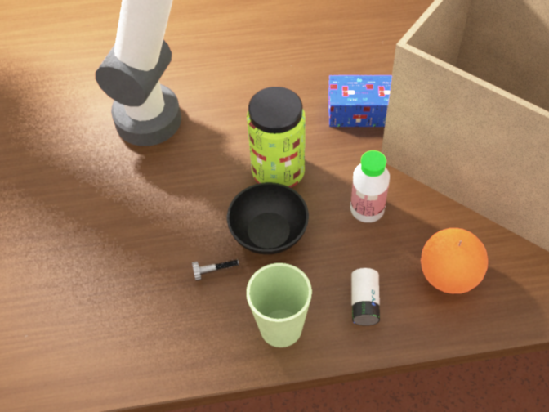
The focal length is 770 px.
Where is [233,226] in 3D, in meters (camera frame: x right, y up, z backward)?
(-0.052, -0.025, -0.975)

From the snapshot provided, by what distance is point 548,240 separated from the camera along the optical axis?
95.2 centimetres

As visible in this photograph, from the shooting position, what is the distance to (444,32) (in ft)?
3.219

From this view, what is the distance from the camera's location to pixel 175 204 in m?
1.024

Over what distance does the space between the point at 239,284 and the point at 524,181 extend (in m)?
0.366

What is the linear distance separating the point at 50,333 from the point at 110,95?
313 millimetres

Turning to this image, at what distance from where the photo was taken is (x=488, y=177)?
0.937m

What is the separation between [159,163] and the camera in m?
1.063

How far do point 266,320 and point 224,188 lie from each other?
26.2 centimetres

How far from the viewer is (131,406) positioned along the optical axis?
0.875 metres

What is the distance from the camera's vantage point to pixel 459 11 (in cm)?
98.9

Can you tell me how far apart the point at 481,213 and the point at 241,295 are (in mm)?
331

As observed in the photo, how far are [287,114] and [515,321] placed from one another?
1.216ft

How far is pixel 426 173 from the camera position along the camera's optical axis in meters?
1.010

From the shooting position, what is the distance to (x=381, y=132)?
108.1cm

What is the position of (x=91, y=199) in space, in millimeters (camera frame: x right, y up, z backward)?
(-244, 8, -1032)

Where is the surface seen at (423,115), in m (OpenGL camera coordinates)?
(0.181, 0.110, -0.929)
